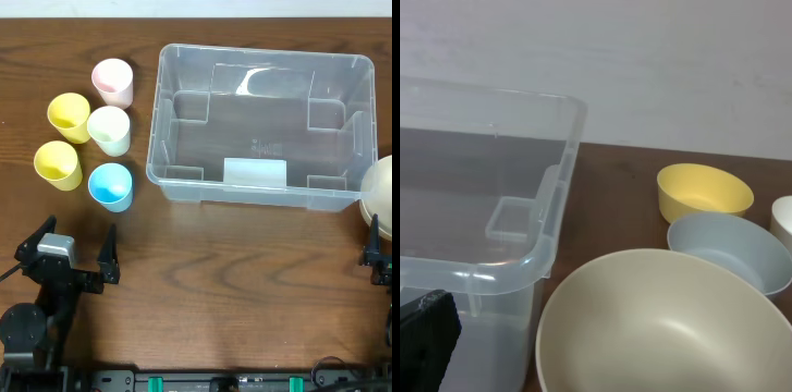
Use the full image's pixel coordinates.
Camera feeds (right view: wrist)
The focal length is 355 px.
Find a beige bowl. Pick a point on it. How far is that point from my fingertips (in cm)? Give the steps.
Where the fingertips would meet: at (620, 324), depth: about 9.5 cm
Beige bowl: at (669, 326), depth: about 29.3 cm
Forward = object depth - fingertip depth = 29.3 - 9.5 = 19.8 cm
Right of the fingertips: about 4.0 cm
Down from the fingertips: about 7.4 cm
Distance = sqrt(forward^2 + right^2 + down^2) = sqrt(19.8^2 + 4.0^2 + 7.4^2) = 21.5 cm
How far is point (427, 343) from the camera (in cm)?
8.3
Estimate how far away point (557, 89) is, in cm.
52.6
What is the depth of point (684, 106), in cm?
56.6
